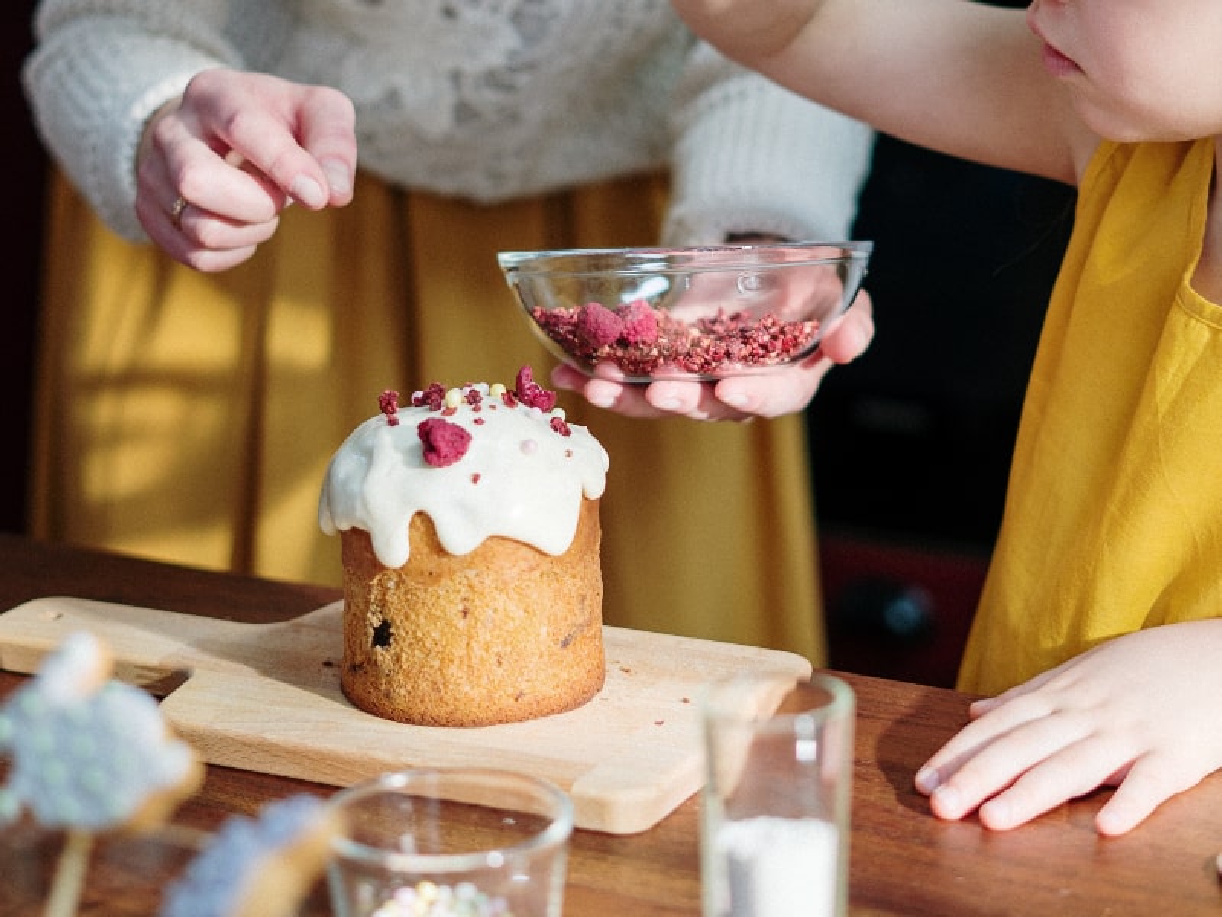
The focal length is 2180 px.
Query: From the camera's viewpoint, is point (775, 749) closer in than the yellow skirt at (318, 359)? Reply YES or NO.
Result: YES.
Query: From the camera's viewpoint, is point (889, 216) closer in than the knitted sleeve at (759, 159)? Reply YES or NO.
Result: NO.
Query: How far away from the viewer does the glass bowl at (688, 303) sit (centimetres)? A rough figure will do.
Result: 87 cm.
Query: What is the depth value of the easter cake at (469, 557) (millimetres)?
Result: 757 mm.
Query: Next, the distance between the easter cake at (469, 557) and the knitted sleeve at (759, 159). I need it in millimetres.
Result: 374 mm.
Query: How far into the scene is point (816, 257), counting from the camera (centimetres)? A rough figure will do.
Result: 86 cm.
